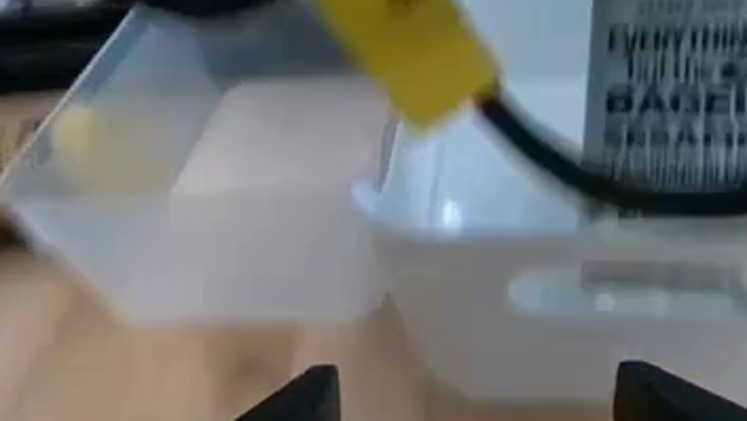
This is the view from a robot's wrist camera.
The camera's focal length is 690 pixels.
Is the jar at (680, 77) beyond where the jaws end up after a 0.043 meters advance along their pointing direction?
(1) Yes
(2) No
(1) Yes
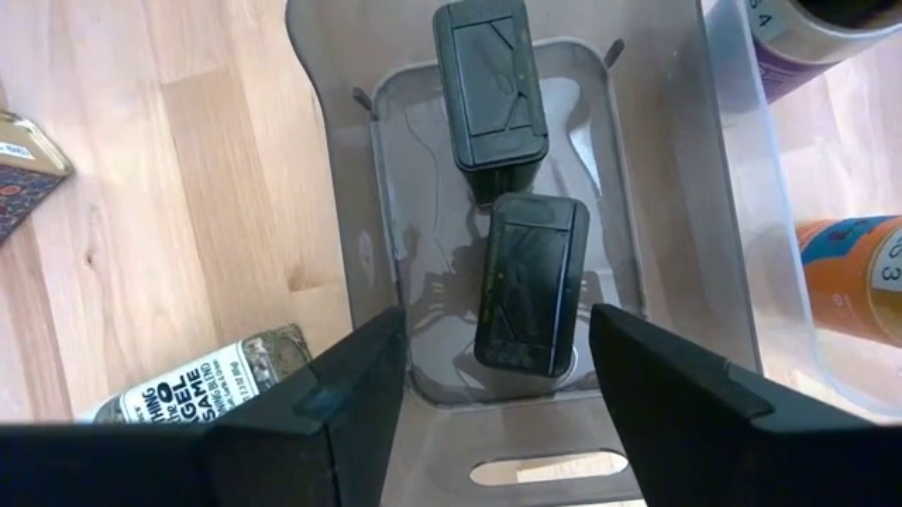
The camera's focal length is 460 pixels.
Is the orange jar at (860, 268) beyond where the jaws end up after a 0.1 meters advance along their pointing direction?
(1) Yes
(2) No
(2) No
